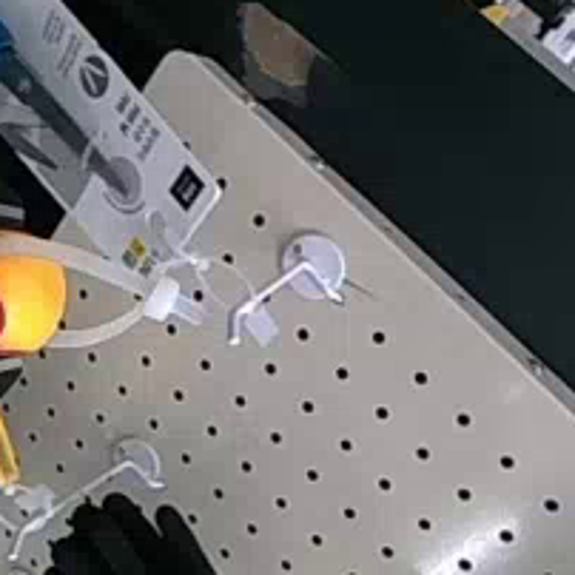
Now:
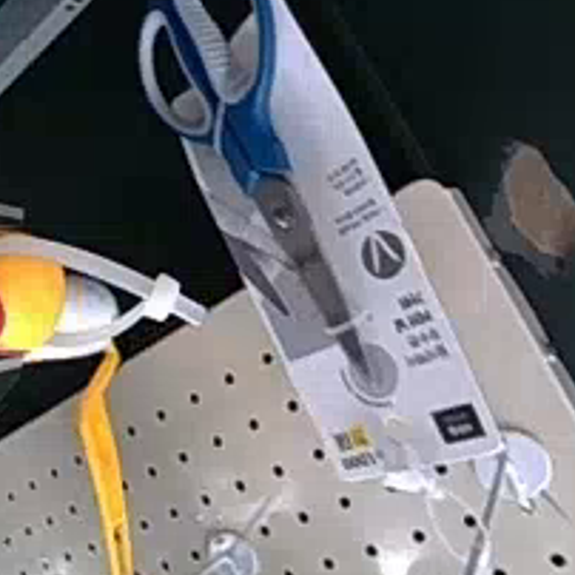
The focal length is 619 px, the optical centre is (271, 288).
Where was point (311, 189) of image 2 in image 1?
[32, 49]
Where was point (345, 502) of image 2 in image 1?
[206, 364]
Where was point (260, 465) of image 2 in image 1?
[131, 362]
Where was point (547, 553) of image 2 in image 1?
[370, 333]
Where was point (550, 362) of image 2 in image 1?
[319, 169]
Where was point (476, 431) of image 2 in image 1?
[198, 186]
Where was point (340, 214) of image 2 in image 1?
[58, 61]
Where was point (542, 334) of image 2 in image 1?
[311, 152]
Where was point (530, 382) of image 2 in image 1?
[303, 188]
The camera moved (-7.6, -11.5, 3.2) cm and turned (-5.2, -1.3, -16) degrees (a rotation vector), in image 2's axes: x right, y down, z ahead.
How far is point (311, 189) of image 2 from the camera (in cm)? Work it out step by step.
Same point in image 1: (32, 49)
Lens distortion: small
With the camera's turn undone = (32, 49) rotated by (5.2, 1.3, 16) degrees = (123, -73)
Shift in y = -73 − 189 = -262 px
Pixels from centre = -73 − 288 = -361 px
Depth = (focal length × move down − pixels from centre × move ahead) ÷ shift = (619 × (-11.5) − (-361) × 3.2) ÷ (-262) = (-7118.5 − (-1155.2)) ÷ (-262) = -5963.3 ÷ (-262) = 22.8 cm
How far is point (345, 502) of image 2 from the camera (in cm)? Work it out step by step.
Same point in image 1: (206, 364)
Lens distortion: small
With the camera's turn undone = (206, 364) rotated by (5.2, 1.3, 16) degrees = (210, 289)
Shift in y = 289 − 502 = -213 px
Pixels from centre = 289 − 288 = 1 px
Depth = (focal length × move down − pixels from centre × move ahead) ÷ shift = (619 × (-11.5) − 1 × 3.2) ÷ (-213) = (-7118.5 − 3.2) ÷ (-213) = -7121.7 ÷ (-213) = 33.4 cm
